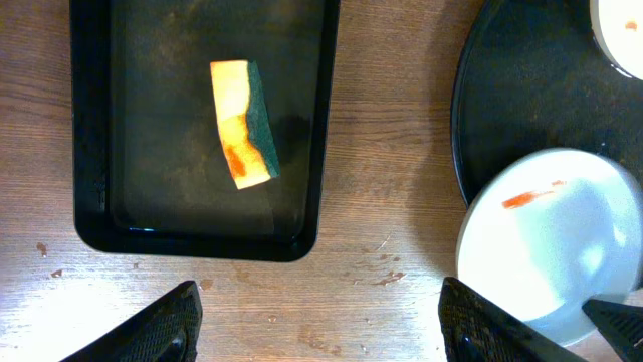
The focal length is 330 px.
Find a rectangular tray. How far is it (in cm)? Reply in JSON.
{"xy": [162, 205], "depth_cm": 28.9}
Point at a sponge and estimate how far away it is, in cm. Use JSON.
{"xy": [242, 114], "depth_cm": 24.1}
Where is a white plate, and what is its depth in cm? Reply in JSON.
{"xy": [550, 239], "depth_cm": 32.3}
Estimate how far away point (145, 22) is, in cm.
26.4
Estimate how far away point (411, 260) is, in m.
0.325
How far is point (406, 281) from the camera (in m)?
0.328
